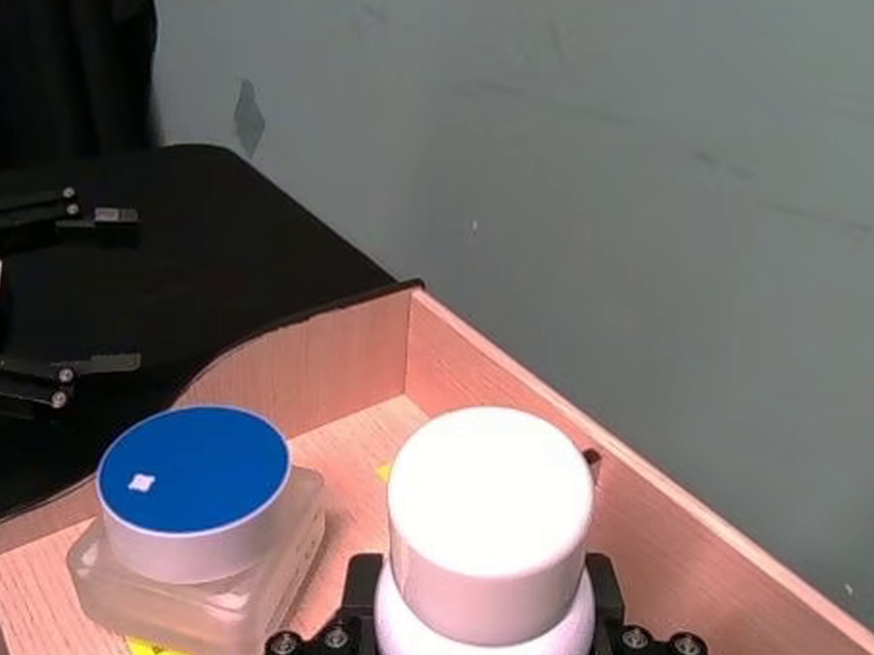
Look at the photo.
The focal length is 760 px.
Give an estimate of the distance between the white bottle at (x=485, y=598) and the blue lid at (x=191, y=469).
The distance is about 0.125 meters.
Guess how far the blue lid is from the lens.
Roughly 0.214 meters.
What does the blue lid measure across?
Best guess: 0.051 meters.
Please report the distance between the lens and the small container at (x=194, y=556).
The depth is 0.199 meters.
